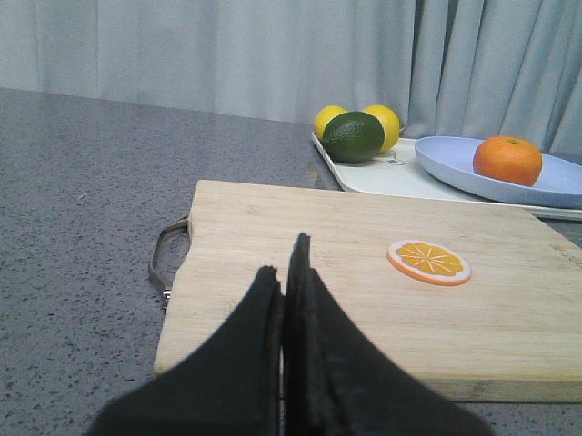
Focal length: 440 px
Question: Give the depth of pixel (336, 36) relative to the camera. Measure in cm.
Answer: 72.6

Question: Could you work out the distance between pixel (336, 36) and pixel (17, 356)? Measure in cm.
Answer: 64.9

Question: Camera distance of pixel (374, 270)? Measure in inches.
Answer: 11.7

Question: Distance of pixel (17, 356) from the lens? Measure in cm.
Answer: 20.8

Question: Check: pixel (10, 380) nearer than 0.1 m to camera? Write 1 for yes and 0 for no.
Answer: 0

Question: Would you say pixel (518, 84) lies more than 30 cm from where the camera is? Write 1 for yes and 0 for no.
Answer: 1

